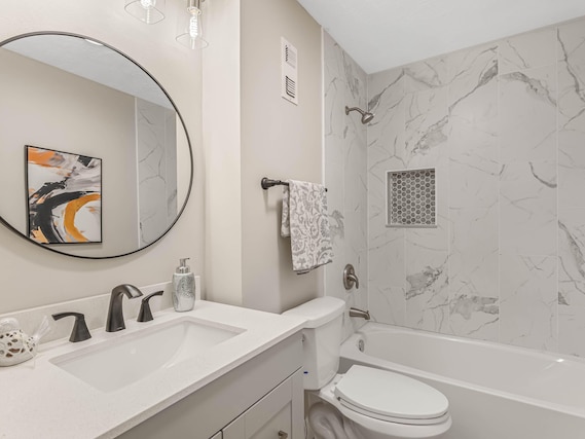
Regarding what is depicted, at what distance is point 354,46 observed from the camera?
223 centimetres

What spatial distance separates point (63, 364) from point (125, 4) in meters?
1.20

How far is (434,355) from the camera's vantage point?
7.58ft

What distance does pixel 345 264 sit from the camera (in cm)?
227

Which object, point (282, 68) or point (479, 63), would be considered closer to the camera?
point (282, 68)

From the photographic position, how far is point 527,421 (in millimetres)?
1502

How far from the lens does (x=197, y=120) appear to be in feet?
4.86

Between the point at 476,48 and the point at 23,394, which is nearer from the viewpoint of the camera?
the point at 23,394

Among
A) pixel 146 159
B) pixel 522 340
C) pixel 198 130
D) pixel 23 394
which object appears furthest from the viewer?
pixel 522 340

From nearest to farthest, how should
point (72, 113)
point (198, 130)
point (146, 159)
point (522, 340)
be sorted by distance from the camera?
point (72, 113) < point (146, 159) < point (198, 130) < point (522, 340)

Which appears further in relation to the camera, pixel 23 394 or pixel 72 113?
pixel 72 113

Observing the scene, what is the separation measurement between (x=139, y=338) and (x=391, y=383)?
1.18 metres

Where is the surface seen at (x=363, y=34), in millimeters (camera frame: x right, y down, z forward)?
(460, -1203, 2074)

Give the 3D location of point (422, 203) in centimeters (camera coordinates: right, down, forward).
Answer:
(100, -13, 246)

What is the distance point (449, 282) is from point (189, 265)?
1876 millimetres

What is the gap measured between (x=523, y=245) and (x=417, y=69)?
1.47 m

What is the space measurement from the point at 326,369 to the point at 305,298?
15.8 inches

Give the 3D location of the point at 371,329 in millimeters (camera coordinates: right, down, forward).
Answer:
(608, 846, 2455)

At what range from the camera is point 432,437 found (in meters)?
1.27

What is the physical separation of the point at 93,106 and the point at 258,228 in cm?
79

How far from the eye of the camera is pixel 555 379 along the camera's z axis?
1922 mm

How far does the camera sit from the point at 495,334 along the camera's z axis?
7.21ft

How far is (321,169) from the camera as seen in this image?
1.99 m
